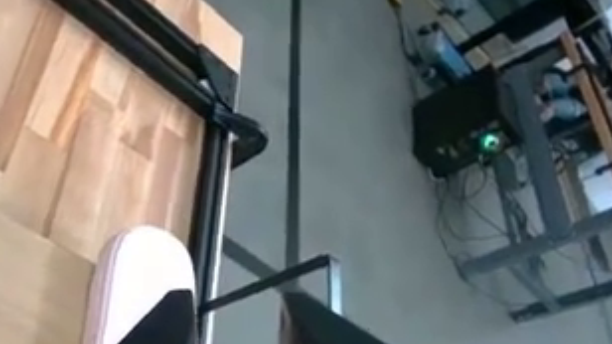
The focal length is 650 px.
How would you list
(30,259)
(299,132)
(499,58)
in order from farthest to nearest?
1. (499,58)
2. (299,132)
3. (30,259)

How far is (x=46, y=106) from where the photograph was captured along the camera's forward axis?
1.698 ft

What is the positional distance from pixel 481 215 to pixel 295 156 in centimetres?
157.3

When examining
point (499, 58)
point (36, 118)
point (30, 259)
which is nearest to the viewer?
point (30, 259)

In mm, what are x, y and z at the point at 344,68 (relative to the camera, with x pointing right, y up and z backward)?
(175, 515, -3372)

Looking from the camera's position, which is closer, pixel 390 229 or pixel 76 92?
pixel 76 92

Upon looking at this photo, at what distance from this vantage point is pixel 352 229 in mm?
2737

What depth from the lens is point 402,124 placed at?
3.656 metres

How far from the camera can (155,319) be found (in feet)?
0.294

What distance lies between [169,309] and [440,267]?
324.5 centimetres

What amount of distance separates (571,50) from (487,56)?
2.870ft

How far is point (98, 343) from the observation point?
0.396 meters

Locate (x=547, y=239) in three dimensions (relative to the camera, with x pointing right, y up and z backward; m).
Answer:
(1.088, -0.318, -3.206)

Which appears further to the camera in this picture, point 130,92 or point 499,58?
point 499,58

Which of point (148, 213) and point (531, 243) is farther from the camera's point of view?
point (531, 243)

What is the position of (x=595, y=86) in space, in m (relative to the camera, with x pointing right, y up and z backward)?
(1.423, 0.422, -3.581)

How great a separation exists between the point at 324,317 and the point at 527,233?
3.662 meters

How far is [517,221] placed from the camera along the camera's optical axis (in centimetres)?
360.6

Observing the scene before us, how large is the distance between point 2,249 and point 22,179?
0.103 m

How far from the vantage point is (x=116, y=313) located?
0.399 metres

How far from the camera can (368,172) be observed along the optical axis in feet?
10.123

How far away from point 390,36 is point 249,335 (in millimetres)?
2579

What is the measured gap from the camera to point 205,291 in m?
0.553
